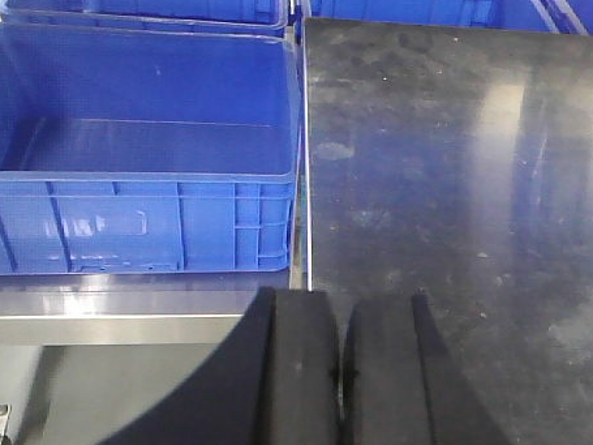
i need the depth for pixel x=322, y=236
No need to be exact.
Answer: 351 mm.
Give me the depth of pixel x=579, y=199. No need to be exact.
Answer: I'd estimate 384 mm.
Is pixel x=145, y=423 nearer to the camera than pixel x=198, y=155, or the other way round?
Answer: The closer one is pixel x=145, y=423.
